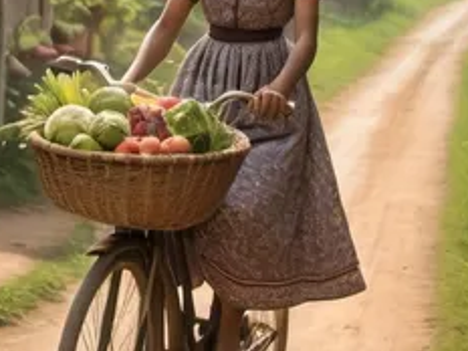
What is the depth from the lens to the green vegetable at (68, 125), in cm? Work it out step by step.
Opposite edges: (43, 125), (91, 125)
True size across the view ≈ 13.1 cm
Size in the image = 91 − 43 = 48 px
Focal length ≈ 1290 px
Depth = focal length × true size ÷ size in the image = 1290 × 13.1 ÷ 48 = 352.1 cm
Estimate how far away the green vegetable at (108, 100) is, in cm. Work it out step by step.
Opposite edges: (89, 102), (132, 102)
True size across the view ≈ 12.5 cm
Size in the image = 132 − 89 = 43 px
Depth = focal length × true size ÷ size in the image = 1290 × 12.5 ÷ 43 = 375.0 cm
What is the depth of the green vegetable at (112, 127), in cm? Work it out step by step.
Opposite edges: (96, 142), (124, 114)
True size across the view ≈ 10.6 cm
Size in the image = √((124 − 96)² + (142 − 114)²) = 40 px
Depth = focal length × true size ÷ size in the image = 1290 × 10.6 ÷ 40 = 341.9 cm
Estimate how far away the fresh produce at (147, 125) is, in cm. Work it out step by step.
Opposite edges: (128, 114), (171, 135)
True size across the view ≈ 13.4 cm
Size in the image = √((171 − 128)² + (135 − 114)²) = 48 px
Depth = focal length × true size ÷ size in the image = 1290 × 13.4 ÷ 48 = 360.1 cm
